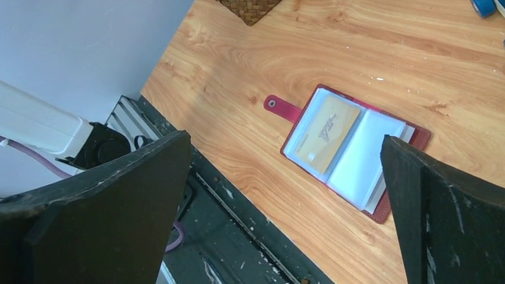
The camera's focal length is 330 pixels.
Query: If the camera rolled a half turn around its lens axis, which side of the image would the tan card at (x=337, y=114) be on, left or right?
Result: left
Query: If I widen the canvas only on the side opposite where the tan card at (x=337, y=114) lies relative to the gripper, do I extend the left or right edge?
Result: left
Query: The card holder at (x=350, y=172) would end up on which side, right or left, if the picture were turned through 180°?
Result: left
